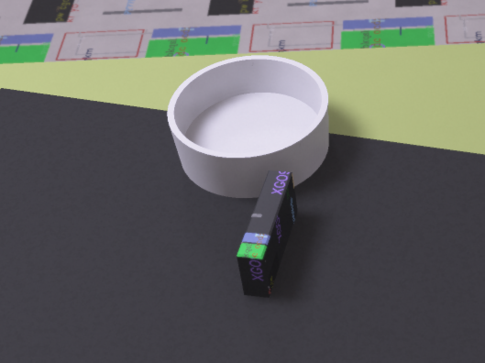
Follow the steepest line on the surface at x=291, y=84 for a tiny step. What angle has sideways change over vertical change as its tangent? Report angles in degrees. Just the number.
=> 4
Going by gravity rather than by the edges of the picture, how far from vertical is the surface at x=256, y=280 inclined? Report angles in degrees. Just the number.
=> 0
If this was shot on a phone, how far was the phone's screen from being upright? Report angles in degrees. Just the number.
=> 42
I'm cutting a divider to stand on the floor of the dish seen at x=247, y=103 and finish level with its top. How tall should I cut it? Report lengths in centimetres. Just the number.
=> 2
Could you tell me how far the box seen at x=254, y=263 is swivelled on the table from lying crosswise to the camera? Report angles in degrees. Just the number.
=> 75
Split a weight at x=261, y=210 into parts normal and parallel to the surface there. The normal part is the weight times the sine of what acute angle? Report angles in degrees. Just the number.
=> 90
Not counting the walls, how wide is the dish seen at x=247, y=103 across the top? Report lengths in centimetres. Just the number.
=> 8
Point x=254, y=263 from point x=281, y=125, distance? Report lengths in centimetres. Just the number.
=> 11
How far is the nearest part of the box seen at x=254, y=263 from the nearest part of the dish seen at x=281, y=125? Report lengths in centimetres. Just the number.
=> 1
